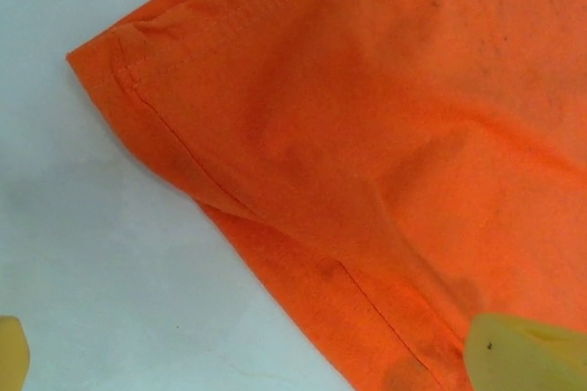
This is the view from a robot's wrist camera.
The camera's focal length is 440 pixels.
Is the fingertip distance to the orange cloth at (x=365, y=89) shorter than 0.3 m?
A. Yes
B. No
A
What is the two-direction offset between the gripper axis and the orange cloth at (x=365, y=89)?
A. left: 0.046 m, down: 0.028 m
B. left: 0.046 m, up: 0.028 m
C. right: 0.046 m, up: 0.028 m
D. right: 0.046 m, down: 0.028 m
C
